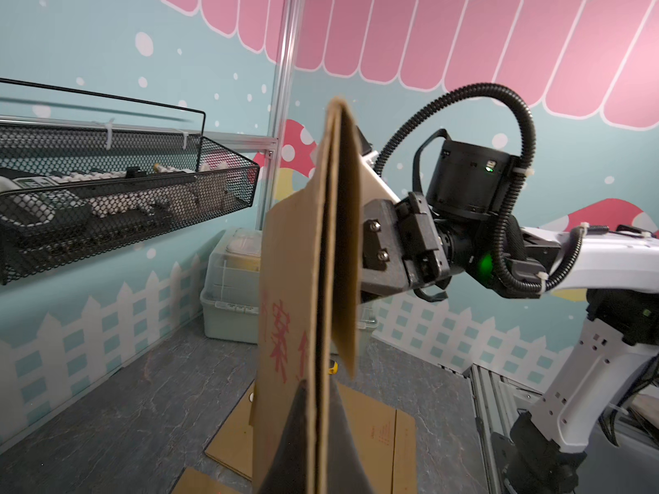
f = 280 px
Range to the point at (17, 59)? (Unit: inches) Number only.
12.0
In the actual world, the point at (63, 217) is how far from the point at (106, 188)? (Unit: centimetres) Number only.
8.9
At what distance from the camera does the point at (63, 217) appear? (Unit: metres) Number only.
0.253
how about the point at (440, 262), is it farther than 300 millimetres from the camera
No
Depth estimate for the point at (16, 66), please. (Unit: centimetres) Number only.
30.7
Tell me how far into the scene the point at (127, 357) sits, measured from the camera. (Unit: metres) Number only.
0.576
